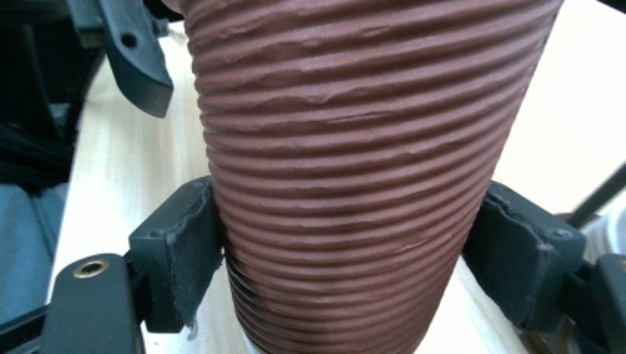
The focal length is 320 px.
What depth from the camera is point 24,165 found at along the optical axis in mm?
278

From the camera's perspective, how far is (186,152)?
0.262 meters

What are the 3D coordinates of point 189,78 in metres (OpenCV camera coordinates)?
(-0.124, -0.099, 0.324)

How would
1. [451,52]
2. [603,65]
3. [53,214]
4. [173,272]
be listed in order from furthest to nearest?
1. [603,65]
2. [53,214]
3. [173,272]
4. [451,52]

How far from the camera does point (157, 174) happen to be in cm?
24.9

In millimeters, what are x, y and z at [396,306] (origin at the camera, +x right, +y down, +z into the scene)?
(19, 29, 70)

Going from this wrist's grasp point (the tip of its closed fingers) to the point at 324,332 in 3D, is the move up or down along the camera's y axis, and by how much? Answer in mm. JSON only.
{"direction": "down", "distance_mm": 28}

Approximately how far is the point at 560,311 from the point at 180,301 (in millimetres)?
80

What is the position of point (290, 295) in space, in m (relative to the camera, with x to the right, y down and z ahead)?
(-0.005, 0.026, 0.069)

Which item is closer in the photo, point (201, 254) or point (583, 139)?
point (201, 254)

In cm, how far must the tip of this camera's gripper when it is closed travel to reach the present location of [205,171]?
16.3

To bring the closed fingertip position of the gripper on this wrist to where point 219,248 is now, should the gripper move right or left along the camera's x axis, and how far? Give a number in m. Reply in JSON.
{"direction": "left", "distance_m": 0.034}

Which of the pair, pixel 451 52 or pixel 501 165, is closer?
pixel 451 52

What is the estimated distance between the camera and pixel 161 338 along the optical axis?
0.577ft

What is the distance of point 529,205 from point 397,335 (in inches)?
1.73

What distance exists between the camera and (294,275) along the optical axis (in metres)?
0.066

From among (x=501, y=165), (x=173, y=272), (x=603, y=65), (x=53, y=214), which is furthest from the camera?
(x=603, y=65)

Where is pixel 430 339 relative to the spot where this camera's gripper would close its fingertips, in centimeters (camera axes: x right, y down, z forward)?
(5.4, 8.0, 5.7)

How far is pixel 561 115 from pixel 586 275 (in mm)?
268

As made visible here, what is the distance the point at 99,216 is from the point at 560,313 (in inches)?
10.25

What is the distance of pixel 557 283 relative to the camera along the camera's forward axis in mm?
65

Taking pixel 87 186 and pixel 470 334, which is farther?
pixel 87 186

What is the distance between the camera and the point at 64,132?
328 mm

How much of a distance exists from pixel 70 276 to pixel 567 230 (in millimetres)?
98

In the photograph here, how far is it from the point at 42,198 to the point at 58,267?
0.408 feet

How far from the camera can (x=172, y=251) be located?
0.064m

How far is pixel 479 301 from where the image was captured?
18.0 cm
